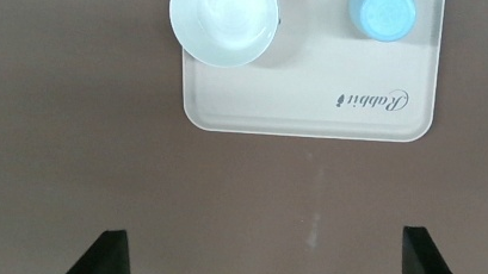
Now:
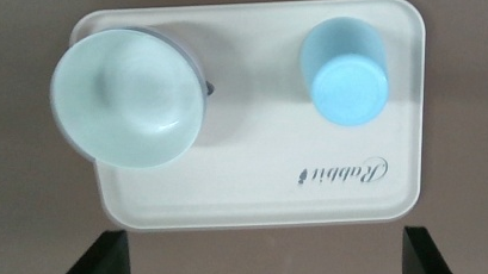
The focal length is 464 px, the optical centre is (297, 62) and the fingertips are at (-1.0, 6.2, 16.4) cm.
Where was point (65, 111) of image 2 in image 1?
[174, 17]
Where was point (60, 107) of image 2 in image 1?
[172, 14]
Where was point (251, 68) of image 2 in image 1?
[311, 7]
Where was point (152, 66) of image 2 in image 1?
out of view
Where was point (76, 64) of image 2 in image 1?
out of view
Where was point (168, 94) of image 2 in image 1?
[248, 19]
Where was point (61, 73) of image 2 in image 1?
out of view
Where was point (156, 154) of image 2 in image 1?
[233, 59]
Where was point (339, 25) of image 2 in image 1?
out of view
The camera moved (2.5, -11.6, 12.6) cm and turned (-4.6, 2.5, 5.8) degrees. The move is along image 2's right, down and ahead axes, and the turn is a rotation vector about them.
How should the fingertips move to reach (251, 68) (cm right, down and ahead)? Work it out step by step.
Same point in image 1: (311, 7)
Lens distortion: small
With the camera's turn undone = (311, 7) rotated by (4.6, -2.5, -5.8) degrees = (283, -31)
Parallax in y = -31 − 68 = -99 px
Pixels from centre = -31 − 62 = -93 px
Depth = (focal length × move down − pixels from centre × move ahead) ÷ parallax = (464 × (-11.6) − (-93) × 12.6) ÷ (-99) = (-5382.4 − (-1171.8)) ÷ (-99) = -4210.6 ÷ (-99) = 42.5 cm
Right of the camera = (x − centre x) × depth ÷ focal length = (251 − 297) × 42.5 ÷ 464 = -4.2 cm
Down from the camera = (y − centre y) × depth ÷ focal length = (68 − 62) × 42.5 ÷ 464 = 0.5 cm
Offset = (right, down, depth) − fingertips = (-4.2, 0.5, 42.5) − (-1.0, 6.2, 16.4) = (-3.2, -5.7, 26.1) cm
If I closed now, would that point be between the fingertips? no
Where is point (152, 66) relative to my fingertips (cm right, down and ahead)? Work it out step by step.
Same point in image 1: out of view, so can't triangulate
Depth ≈ 40.0 cm
Right of the camera = (x − centre x) × depth ÷ focal length = (152 − 297) × 40.0 ÷ 464 = -12.5 cm
Down from the camera = (y − centre y) × depth ÷ focal length = (66 − 62) × 40.0 ÷ 464 = 0.3 cm
Offset = (right, down, depth) − fingertips = (-12.5, 0.3, 40.0) − (-1.0, 6.2, 16.4) = (-11.5, -5.9, 23.6) cm
If I closed now, would that point be between the fingertips? no
